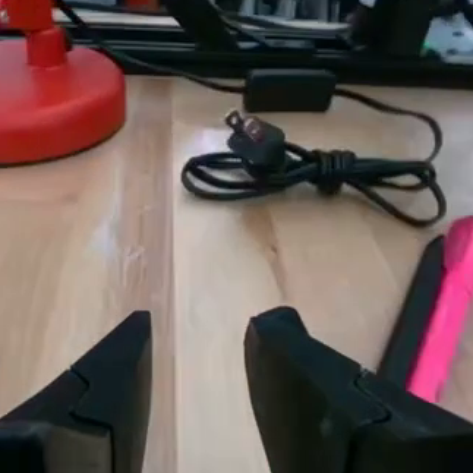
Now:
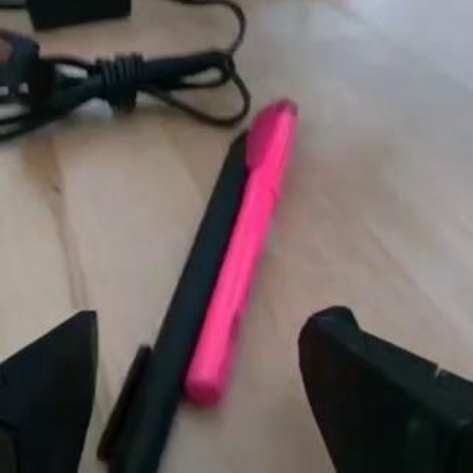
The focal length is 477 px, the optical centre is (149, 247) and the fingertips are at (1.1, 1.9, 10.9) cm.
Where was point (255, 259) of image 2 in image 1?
[455, 346]
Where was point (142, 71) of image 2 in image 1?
[352, 166]
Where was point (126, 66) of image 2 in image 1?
[342, 161]
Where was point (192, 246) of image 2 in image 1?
[395, 324]
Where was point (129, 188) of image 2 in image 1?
[334, 260]
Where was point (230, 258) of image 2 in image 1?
[431, 341]
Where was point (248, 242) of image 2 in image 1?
[447, 330]
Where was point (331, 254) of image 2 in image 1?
out of view
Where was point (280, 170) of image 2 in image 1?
out of view
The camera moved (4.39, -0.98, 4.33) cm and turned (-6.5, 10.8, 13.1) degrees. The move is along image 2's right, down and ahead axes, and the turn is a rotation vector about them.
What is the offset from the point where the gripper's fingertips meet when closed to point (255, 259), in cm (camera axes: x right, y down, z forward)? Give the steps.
Match in image 1: (455, 346)
Lens distortion: small
Without the rotation = (455, 346) rotated by (6.5, -10.8, -13.1) degrees = (346, 230)
Parallax in x = 346 - 255 = 91 px
Pixels from centre = 346 - 149 = 197 px
Depth = (focal length * move right - pixels from centre * move ahead) / parallax = (477 * 4.39 - 197 * 4.33) / 91 = (2094.03 - 853.01) / 91 = 1241.02 / 91 = 13.6 cm
Right of the camera = (x - centre x) * depth / focal length = (255 - 149) * 13.6 / 477 = 3.0 cm
Down from the camera = (y - centre y) * depth / focal length = (259 - 247) * 13.6 / 477 = 0.3 cm
Offset = (right, down, depth) - fingertips = (3.0, 0.3, 13.6) - (1.1, 1.9, 10.9) = (1.9, -1.6, 2.7) cm
Would closing now pinch that exact spot? no
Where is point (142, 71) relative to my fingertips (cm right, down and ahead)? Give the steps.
Match in image 1: (352, 166)
Lens distortion: small
Without the rotation = (352, 166) rotated by (6.5, -10.8, -13.1) degrees = (229, 82)
Parallax in x = 229 - 142 = 87 px
Pixels from centre = 229 - 149 = 80 px
Depth = (focal length * move right - pixels from centre * move ahead) / parallax = (477 * 4.39 - 80 * 4.33) / 87 = (2094.03 - 346.4) / 87 = 1747.63 / 87 = 20.1 cm
Right of the camera = (x - centre x) * depth / focal length = (142 - 149) * 20.1 / 477 = -0.3 cm
Down from the camera = (y - centre y) * depth / focal length = (71 - 247) * 20.1 / 477 = -7.4 cm
Offset = (right, down, depth) - fingertips = (-0.3, -7.4, 20.1) - (1.1, 1.9, 10.9) = (-1.4, -9.3, 9.2) cm
Would closing now pinch that exact spot? no
